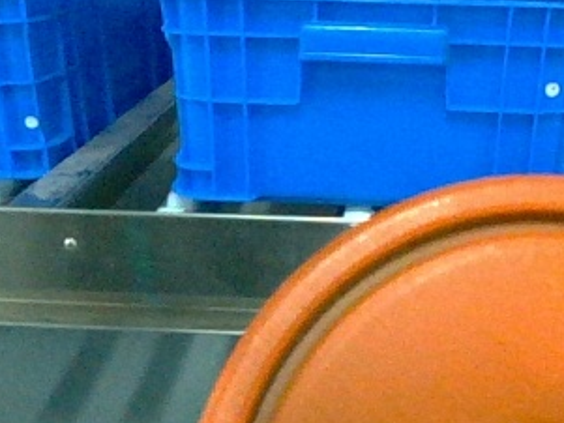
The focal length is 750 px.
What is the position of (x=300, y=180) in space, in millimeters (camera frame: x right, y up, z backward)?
(16, 24, -597)

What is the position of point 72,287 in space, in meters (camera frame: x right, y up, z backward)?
(-0.158, -0.058, -0.593)

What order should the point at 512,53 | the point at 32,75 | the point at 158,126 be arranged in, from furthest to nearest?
the point at 158,126 > the point at 32,75 > the point at 512,53

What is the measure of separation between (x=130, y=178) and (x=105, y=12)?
181mm

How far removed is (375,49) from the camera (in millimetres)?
528

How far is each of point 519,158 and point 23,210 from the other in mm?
371

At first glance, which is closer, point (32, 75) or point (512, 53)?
point (512, 53)

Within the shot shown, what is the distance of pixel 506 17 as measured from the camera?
51.7 centimetres

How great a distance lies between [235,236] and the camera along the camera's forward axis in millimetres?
555

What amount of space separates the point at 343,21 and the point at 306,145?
101 mm

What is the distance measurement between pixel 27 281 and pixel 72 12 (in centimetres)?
24.4

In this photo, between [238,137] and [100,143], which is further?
[100,143]

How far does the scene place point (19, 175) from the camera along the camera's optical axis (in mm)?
659

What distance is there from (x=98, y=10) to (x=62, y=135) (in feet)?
0.476

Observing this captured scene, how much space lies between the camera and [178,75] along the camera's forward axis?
1.898 ft

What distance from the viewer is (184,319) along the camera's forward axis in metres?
0.589

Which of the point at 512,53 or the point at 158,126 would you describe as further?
the point at 158,126

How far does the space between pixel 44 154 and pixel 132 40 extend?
0.237 metres

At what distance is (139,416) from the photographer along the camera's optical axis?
2.970ft

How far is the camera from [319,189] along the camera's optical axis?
598mm

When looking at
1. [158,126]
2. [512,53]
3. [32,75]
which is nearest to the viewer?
[512,53]

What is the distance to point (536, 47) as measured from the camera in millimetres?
525

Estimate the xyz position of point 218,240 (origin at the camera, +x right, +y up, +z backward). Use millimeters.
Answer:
(-45, -21, -558)
